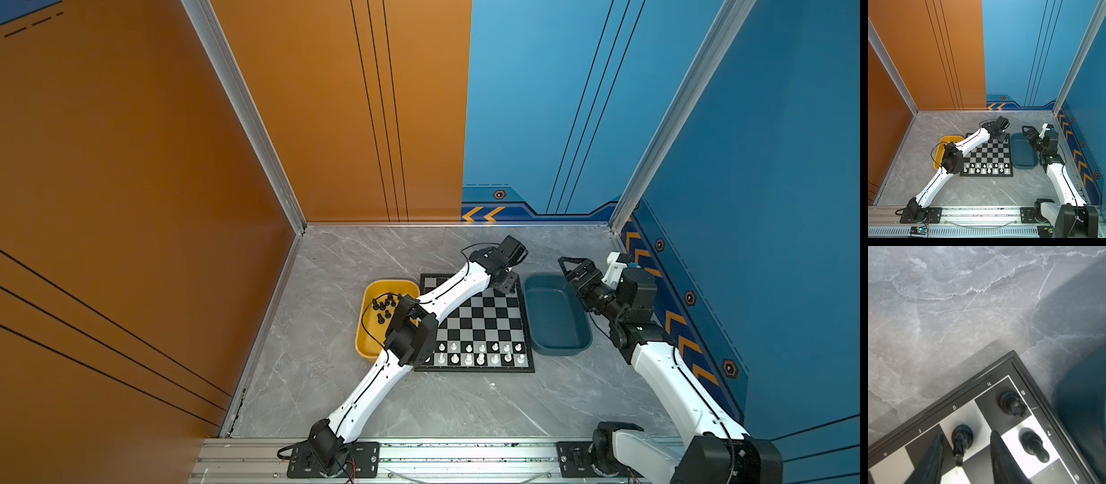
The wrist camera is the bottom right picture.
(1) Measure the width of the pawn @ (x=1034, y=444) from the image.
Solution: 1.4 cm
(2) Estimate the distance from the camera to the rook @ (x=1012, y=403).
Solution: 8.6 cm
(3) The rook @ (x=1012, y=403) is how far from the pawn @ (x=1034, y=444)?
Solution: 3.7 cm
(4) distance from camera to the black knight @ (x=961, y=436)?
Solution: 10.3 cm
